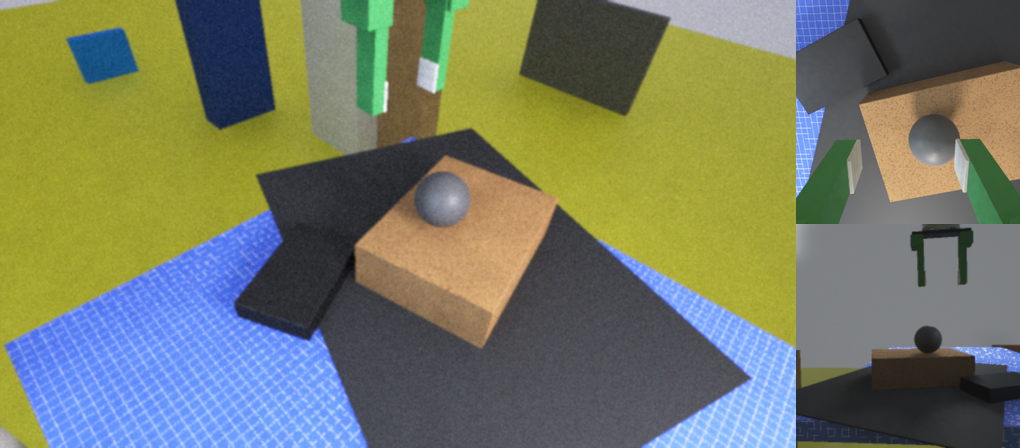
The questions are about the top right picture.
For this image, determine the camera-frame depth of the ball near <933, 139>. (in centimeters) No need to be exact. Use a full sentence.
In camera coordinates, the ball near <933, 139> has a depth of 22 centimeters.
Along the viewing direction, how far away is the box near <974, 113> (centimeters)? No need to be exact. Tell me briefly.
The box near <974, 113> is at a depth of 27 centimeters.
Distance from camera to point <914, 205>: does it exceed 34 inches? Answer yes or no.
no
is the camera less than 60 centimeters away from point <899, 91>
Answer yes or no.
yes
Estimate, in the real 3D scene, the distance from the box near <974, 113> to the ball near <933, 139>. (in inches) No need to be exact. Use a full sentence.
Measured in 3D, the distance from the box near <974, 113> to the ball near <933, 139> is 3 inches.
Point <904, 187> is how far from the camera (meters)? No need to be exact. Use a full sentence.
From where the picture was taken, point <904, 187> is about 0.31 meters away.
